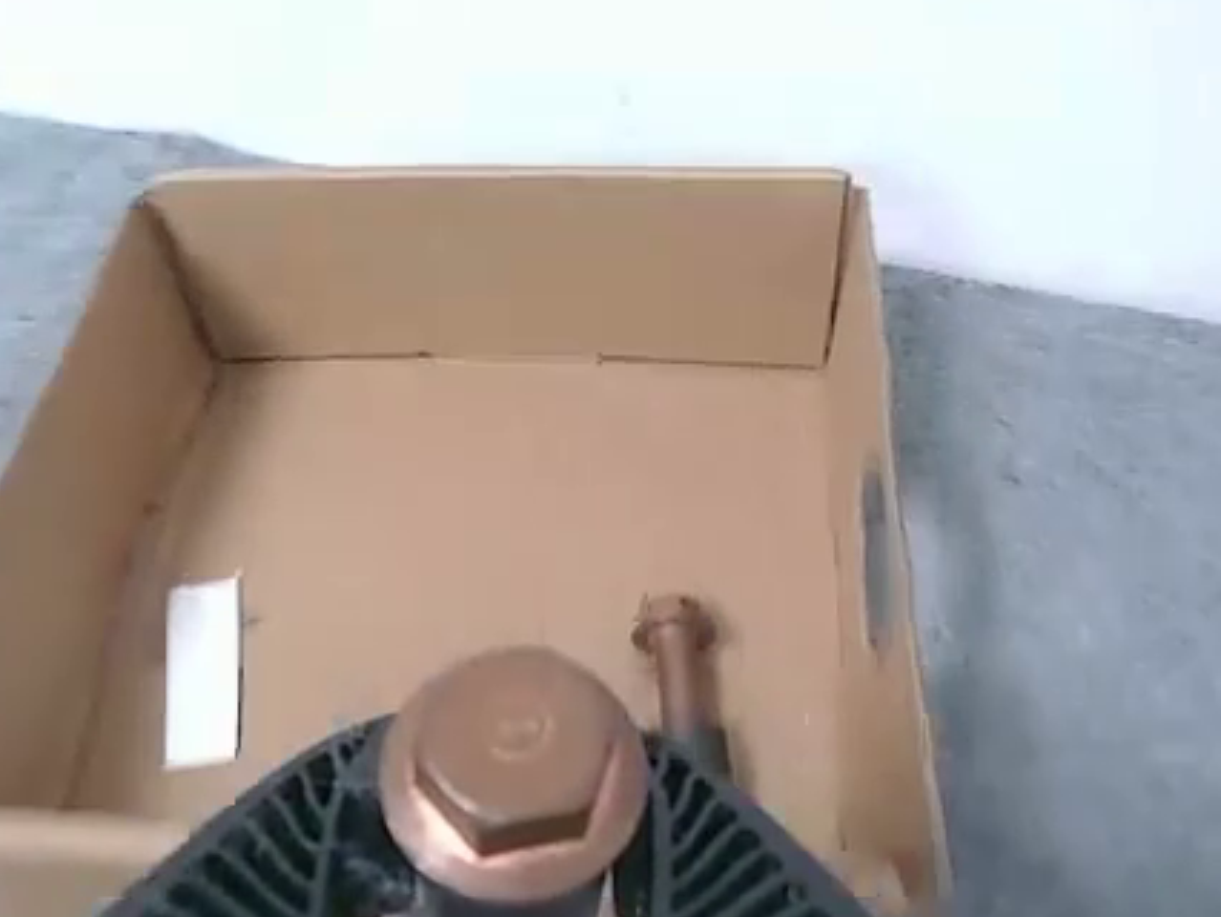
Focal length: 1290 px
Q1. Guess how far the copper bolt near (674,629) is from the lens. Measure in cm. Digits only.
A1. 30.6

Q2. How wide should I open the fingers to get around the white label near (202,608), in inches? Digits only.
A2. 0.7

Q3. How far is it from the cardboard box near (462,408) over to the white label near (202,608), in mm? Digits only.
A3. 92

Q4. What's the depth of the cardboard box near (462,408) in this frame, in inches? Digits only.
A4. 14.6

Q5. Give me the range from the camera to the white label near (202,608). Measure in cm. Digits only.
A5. 33.3

